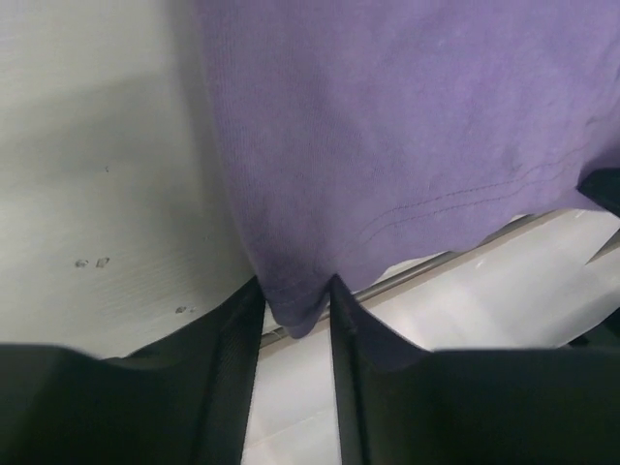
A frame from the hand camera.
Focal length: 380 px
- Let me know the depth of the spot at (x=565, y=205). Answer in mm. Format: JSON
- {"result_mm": 192}
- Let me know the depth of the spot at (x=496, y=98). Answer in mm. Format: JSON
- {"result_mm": 122}
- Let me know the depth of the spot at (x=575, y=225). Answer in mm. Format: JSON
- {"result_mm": 257}
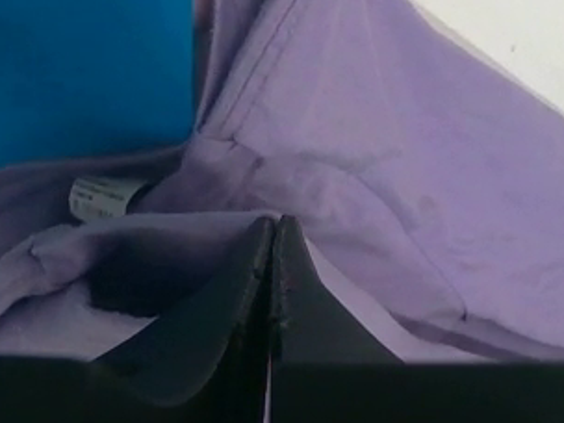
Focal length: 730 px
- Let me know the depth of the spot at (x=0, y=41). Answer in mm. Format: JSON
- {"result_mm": 158}
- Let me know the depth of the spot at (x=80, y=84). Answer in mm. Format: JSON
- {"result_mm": 175}
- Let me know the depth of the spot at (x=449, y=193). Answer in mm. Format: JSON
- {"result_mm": 340}
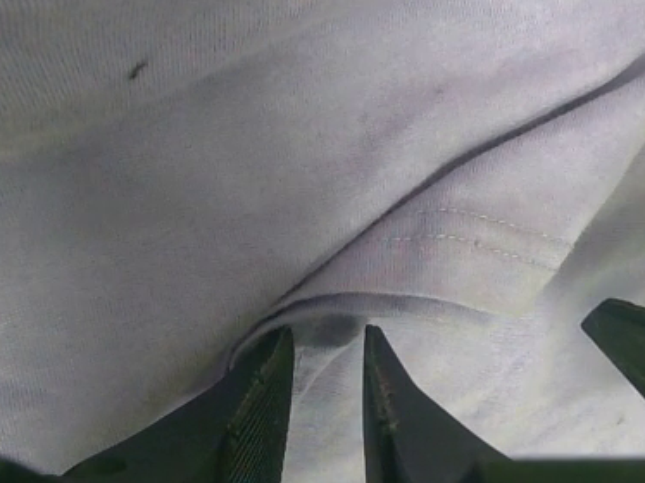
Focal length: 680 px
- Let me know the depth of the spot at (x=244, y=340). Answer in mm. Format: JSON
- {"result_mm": 139}
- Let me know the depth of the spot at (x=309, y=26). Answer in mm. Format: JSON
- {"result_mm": 115}
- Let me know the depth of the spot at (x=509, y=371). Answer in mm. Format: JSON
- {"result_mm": 186}
